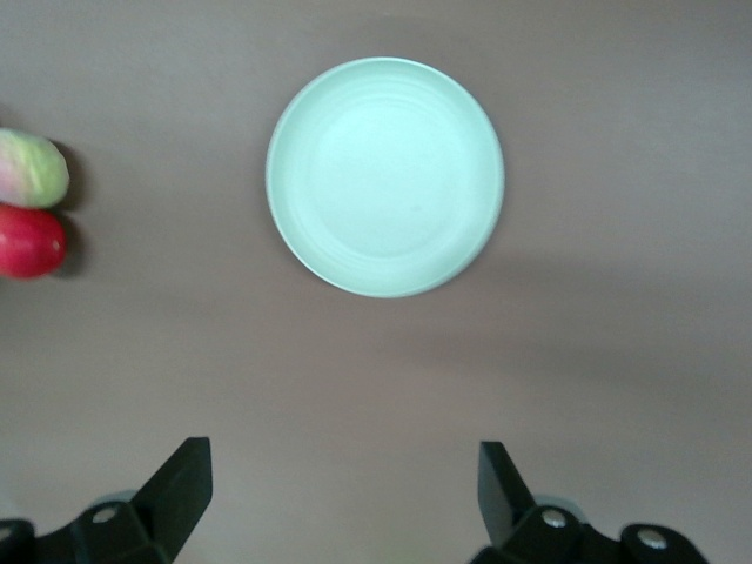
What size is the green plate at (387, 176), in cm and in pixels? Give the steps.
True size ≈ 23.0 cm
Edges: (264, 178), (504, 178)
Apparent size = 504 - 264 = 240 px
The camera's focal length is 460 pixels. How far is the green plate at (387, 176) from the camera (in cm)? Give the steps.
Depth = focal length * true size / apparent size = 460 * 23.0 / 240 = 44.1 cm
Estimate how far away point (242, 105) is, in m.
0.450
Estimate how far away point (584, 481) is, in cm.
53.9
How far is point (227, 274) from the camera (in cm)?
49.8
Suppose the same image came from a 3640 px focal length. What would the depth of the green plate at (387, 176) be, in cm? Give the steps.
Depth = focal length * true size / apparent size = 3640 * 23.0 / 240 = 348.8 cm
